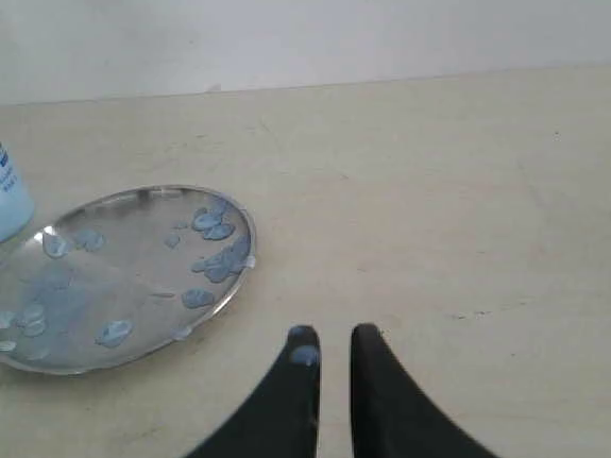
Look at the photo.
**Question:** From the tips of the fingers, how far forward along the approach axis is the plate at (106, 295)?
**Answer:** The plate at (106, 295): 9.3in.

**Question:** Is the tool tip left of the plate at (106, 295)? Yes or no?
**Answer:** No.

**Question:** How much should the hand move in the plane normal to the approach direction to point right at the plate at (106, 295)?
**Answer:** It's 6.4in to the left and 4.4in down in the gripper's frame.

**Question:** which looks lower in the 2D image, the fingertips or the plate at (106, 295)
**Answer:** The fingertips are lower in the 2D image.

